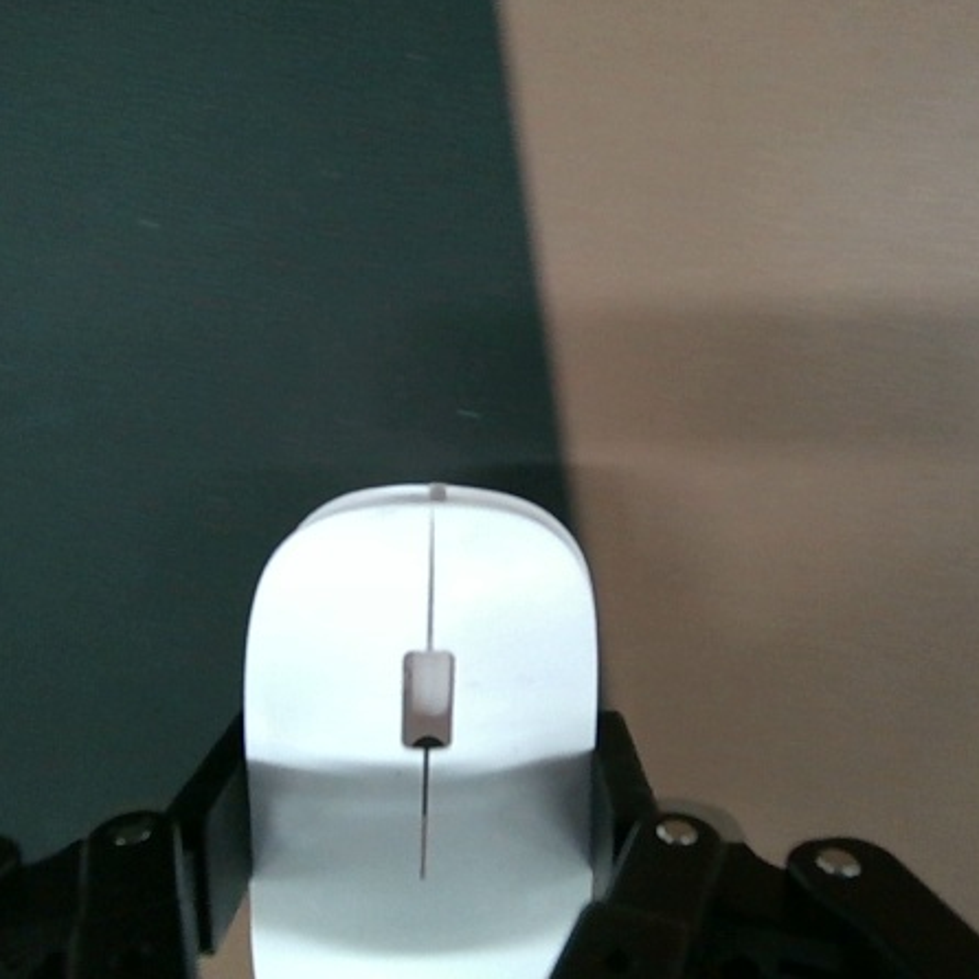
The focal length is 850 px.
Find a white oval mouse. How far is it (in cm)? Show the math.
Pixel: (422, 639)
Edges: (246, 732), (593, 732)
Apparent size = 593 - 246 = 347 px
Real size ~ 5.7 cm
Distance = focal length * real size / apparent size = 850 * 5.7 / 347 = 14.0 cm
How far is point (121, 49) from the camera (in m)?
0.176
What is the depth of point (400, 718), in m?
0.139
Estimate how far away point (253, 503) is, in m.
0.191
